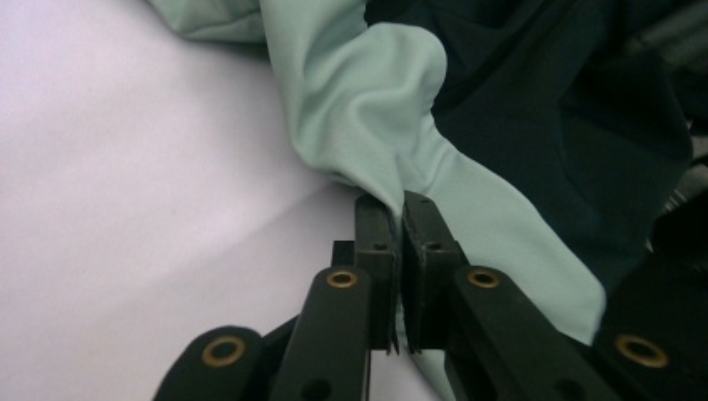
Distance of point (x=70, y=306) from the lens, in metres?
0.089 m.
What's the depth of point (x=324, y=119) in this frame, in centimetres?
10.0 cm.
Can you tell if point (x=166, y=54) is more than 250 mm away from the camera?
No.
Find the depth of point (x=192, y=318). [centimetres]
9.4 cm.
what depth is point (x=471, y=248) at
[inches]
4.4 in.
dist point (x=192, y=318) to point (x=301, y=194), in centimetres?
4.6 cm.
